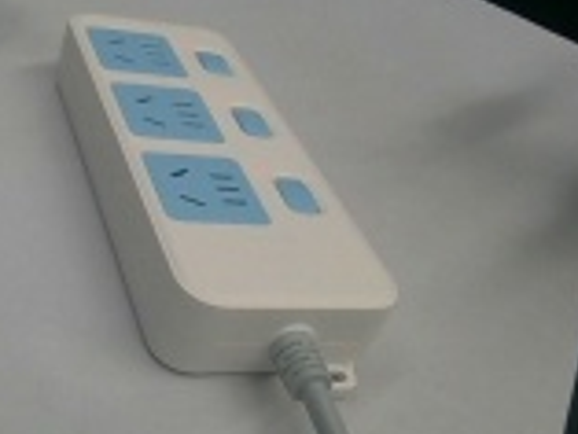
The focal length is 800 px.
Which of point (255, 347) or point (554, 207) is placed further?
point (554, 207)

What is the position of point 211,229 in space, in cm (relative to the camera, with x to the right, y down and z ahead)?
(-2.3, 0.4, 23.0)

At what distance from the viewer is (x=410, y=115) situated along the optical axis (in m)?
0.41

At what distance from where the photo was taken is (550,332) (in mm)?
309

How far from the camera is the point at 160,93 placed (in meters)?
0.28

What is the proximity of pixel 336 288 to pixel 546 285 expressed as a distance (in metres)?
0.14

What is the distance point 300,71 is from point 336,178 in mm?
91

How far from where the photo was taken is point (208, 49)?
1.082 feet

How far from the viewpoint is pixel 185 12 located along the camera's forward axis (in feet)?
1.39

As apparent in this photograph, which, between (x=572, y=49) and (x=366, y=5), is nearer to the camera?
(x=366, y=5)

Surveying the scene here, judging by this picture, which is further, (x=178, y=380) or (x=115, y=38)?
(x=115, y=38)

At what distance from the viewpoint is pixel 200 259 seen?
0.717 feet

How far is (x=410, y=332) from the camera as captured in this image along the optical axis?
10.93 inches

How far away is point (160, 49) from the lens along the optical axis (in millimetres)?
313

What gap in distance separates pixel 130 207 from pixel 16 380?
65 millimetres

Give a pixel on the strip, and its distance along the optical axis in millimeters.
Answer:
(211,174), 254 millimeters

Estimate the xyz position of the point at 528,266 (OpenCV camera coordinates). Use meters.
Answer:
(0.090, 0.020, 0.341)

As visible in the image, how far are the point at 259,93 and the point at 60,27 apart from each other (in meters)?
0.11
